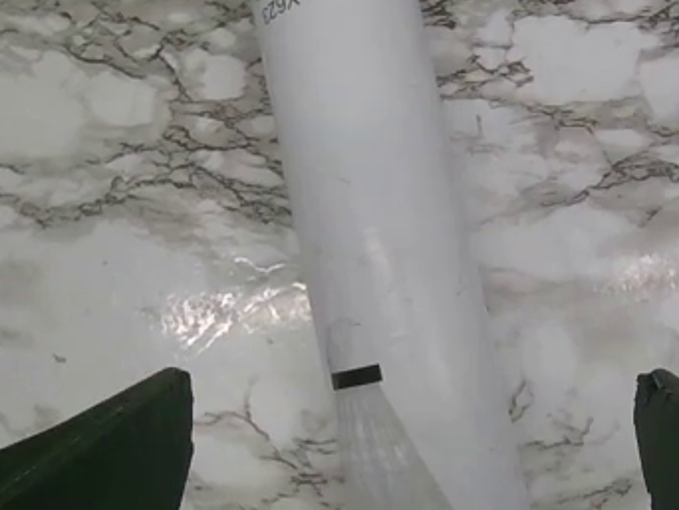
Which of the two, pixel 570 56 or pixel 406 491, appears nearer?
pixel 406 491

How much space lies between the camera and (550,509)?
0.312 metres

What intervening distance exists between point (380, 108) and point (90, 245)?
14.8 cm

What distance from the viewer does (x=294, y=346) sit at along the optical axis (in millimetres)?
336

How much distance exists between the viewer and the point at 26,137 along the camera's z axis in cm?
36.5

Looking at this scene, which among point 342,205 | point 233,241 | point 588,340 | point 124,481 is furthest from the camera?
point 233,241

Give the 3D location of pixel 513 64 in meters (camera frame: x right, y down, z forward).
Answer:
(0.077, -0.084, 0.340)

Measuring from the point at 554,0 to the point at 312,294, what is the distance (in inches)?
6.82

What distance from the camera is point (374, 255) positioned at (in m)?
0.277

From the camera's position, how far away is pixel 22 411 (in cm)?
34.8

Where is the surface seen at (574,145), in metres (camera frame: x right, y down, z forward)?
(0.103, -0.048, 0.331)

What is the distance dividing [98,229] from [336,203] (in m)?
0.126

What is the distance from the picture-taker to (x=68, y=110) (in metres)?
0.364

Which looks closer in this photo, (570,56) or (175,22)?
(570,56)

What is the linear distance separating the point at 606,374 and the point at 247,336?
0.505ft

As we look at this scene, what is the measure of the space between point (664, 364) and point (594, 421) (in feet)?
0.127

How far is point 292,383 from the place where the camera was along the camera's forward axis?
13.16 inches

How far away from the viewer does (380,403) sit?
26.7 centimetres

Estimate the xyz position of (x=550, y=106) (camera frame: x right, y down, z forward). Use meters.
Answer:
(0.093, -0.066, 0.335)

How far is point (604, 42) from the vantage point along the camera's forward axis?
336mm

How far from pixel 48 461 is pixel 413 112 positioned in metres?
0.214

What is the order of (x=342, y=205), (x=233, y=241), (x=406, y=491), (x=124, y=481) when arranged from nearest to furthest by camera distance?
(x=124, y=481) → (x=406, y=491) → (x=342, y=205) → (x=233, y=241)

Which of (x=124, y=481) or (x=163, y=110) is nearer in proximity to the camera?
(x=124, y=481)
